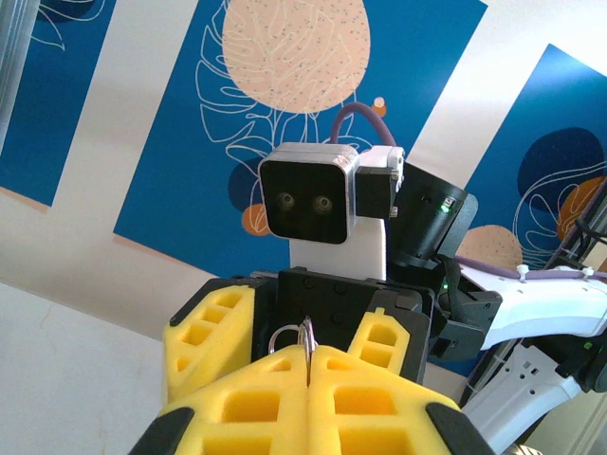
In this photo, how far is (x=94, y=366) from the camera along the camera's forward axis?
54.7 cm

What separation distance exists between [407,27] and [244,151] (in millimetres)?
335

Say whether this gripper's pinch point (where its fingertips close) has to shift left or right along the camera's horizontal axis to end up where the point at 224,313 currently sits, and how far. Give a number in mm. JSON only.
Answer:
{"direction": "left", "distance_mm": 35}

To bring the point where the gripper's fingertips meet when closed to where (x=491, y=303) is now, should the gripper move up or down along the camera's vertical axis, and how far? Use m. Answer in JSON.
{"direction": "down", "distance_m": 0.025}

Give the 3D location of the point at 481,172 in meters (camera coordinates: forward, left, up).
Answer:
(0.671, -0.320, 0.099)

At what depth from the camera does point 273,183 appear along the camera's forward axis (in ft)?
0.57

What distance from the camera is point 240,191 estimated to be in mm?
660

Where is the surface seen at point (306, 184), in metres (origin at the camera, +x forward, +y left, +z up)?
(0.168, -0.001, 0.019)

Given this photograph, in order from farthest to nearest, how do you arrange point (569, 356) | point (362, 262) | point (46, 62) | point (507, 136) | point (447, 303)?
point (507, 136)
point (46, 62)
point (569, 356)
point (447, 303)
point (362, 262)

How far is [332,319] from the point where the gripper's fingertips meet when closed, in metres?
0.09

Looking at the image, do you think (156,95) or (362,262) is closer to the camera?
(362,262)

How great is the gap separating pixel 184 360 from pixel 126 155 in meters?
0.59

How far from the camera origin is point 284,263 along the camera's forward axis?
70.0 cm

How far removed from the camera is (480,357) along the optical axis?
78.1 centimetres

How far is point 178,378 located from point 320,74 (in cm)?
58.2

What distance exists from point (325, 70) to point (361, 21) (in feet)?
0.31

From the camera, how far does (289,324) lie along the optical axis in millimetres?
189

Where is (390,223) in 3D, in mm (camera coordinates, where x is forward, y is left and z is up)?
(243, -56, 2)

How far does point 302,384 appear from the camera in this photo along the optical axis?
71 mm

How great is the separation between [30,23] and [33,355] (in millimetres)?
496

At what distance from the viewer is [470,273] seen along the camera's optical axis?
33.5 centimetres

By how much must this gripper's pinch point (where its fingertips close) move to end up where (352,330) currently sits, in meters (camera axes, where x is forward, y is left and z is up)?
(0.085, -0.021, -0.015)

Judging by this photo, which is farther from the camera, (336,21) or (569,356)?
(336,21)

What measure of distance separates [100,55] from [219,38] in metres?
0.19

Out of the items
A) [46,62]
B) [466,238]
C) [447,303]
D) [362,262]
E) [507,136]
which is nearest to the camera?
[362,262]

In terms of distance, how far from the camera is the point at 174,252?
684 mm

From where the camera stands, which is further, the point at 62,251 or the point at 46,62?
the point at 62,251
